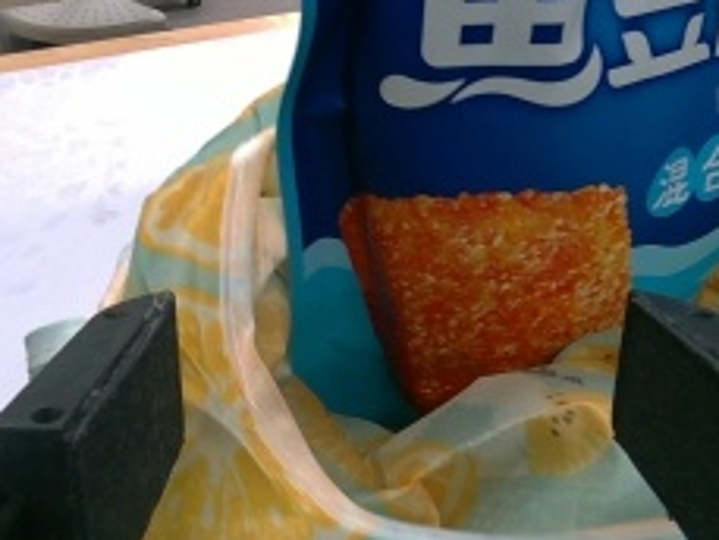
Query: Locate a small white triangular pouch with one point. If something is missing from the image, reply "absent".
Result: absent
